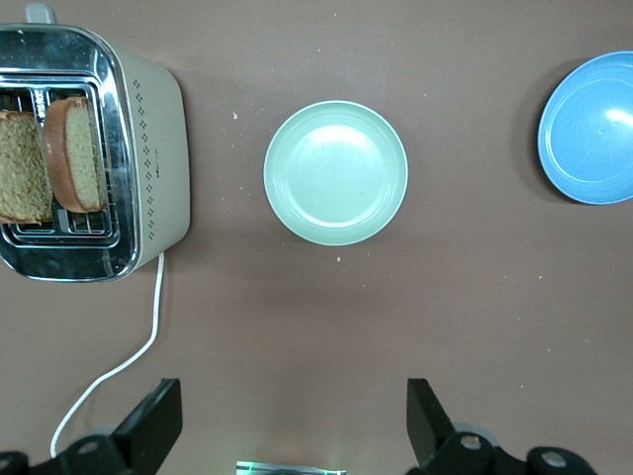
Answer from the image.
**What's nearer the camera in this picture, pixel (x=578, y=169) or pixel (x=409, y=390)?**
Pixel (x=409, y=390).

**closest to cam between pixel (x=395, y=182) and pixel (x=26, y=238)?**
Pixel (x=26, y=238).

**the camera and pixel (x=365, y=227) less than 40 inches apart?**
Yes.

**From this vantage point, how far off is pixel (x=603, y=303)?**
24 inches.

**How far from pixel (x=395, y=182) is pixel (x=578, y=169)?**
10 inches.

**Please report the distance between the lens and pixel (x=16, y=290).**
24 inches.

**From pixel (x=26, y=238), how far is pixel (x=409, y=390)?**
17 inches.

